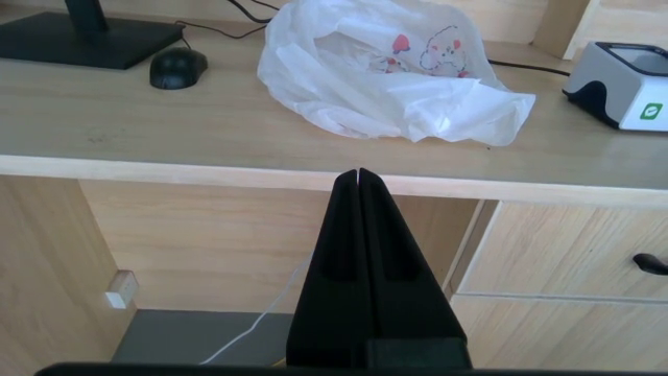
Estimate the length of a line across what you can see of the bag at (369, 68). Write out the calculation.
Physical span ≈ 24.4 cm
Opposite edges: (259, 63), (494, 75)
Apparent span = √((494 - 259)² + (75 - 63)²) = 235 px
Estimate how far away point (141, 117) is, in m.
0.318
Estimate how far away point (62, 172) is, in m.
0.262
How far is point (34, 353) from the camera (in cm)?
74.2
